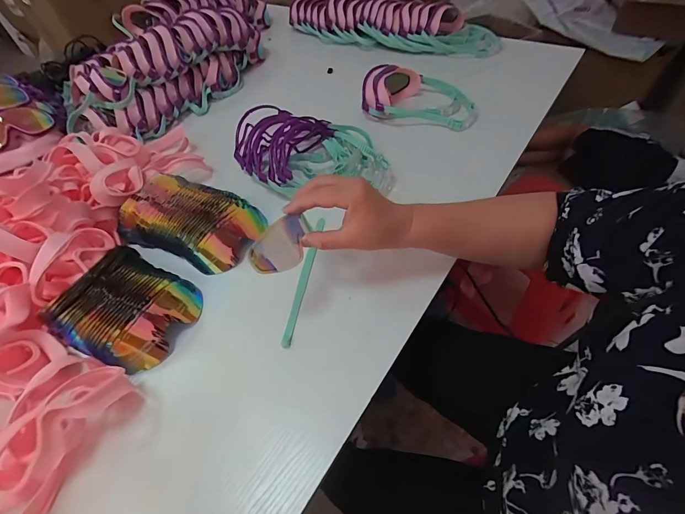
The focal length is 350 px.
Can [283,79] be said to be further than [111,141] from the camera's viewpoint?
Yes

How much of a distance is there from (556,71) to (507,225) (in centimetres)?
71.6

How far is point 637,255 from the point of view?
29.6 centimetres

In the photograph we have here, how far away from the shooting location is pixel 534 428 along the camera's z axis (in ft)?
1.359

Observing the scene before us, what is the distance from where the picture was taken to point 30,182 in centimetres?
46.6

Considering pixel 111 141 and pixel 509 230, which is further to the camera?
pixel 111 141

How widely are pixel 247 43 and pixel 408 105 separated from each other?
17.44 inches

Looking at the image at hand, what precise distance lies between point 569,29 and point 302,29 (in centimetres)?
139.4

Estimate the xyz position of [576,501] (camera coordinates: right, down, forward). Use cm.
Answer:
(16.4, 17.1, 24.4)

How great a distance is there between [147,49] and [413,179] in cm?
70.8

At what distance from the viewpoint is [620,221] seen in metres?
0.314

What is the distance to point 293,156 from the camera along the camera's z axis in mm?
629

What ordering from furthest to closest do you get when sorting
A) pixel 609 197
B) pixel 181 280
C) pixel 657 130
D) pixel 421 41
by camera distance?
pixel 657 130, pixel 421 41, pixel 181 280, pixel 609 197

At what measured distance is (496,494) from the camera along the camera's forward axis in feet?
1.412

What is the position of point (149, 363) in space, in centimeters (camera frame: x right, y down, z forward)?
(-24.4, 13.5, 44.0)

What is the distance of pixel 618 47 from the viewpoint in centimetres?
157.4

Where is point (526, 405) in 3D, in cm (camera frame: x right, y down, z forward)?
(24.3, 19.6, 45.8)

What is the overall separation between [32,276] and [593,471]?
587 millimetres

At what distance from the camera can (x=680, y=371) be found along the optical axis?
9.04 inches

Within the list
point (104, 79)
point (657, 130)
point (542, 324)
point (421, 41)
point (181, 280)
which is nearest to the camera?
point (181, 280)

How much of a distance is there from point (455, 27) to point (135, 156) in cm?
86.4

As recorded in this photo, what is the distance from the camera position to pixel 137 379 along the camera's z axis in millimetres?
403
